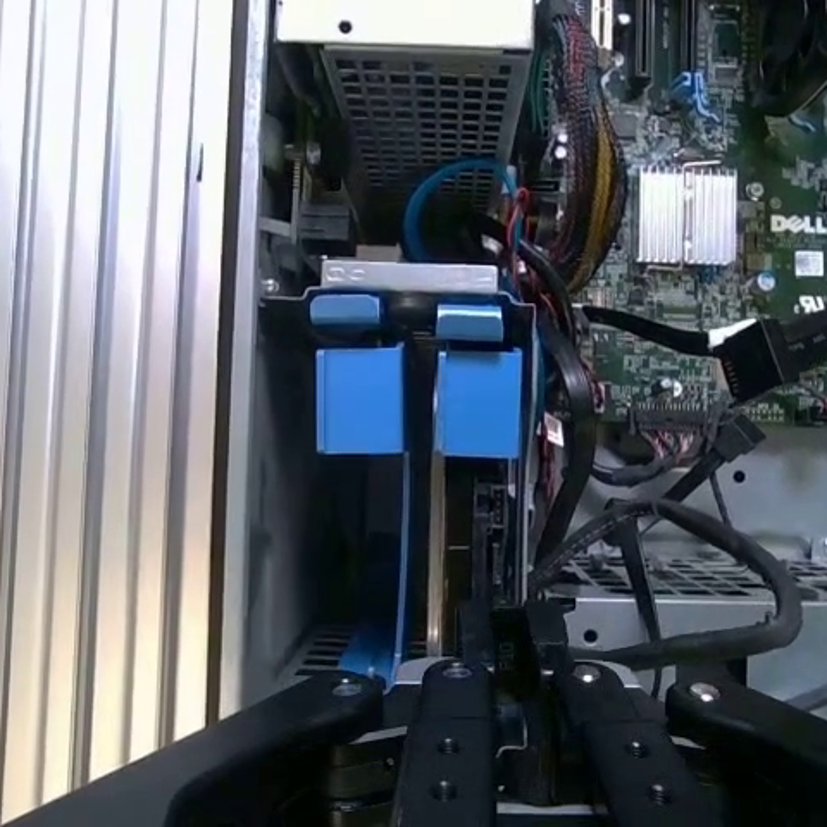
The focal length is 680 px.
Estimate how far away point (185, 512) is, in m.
0.321
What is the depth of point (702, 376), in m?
0.305
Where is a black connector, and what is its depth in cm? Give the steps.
Position in the image: (755, 357)
Edge pixels: (743, 329), (768, 392)
Apparent size = √((768 - 743)² + (392 - 329)²) = 68 px
True size ≈ 1.3 cm
Distance = focal length × true size / apparent size = 680 × 1.3 / 68 = 13.0 cm
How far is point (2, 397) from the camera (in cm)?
32.1
